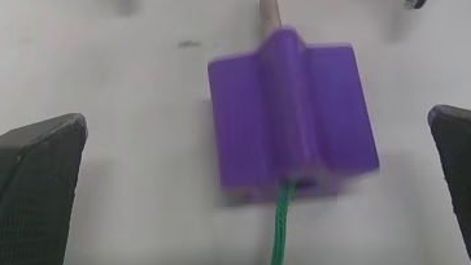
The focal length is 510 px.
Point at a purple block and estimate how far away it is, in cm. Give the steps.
Pixel: (288, 101)
Endpoints: (215, 121), (364, 104)
Span in pixels = √((364 − 215)² + (121 − 104)²) = 150 px
Actual span ≈ 3.1 cm
Depth = focal length × actual span / span in pixels = 510 × 3.1 / 150 = 10.5 cm
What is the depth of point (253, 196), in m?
0.12
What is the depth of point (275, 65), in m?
0.10
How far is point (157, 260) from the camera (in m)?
0.11
